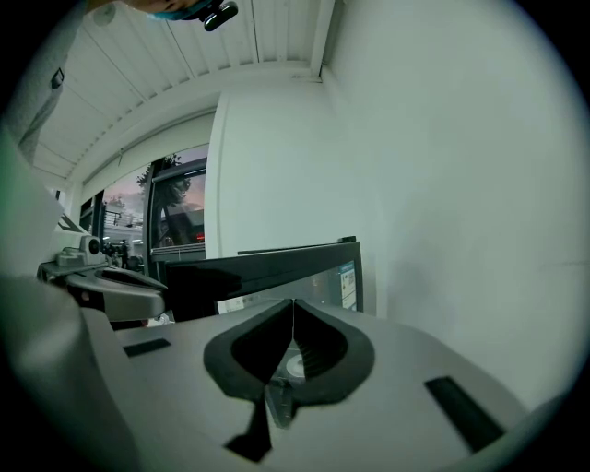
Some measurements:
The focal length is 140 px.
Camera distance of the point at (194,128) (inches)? approximately 41.1 inches
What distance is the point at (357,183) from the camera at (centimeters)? approximately 84.0 centimeters
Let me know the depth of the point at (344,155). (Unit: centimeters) approximately 86.2 centimeters
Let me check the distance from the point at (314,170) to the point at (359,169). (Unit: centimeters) approximately 31.0 centimeters
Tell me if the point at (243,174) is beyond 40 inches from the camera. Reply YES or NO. NO
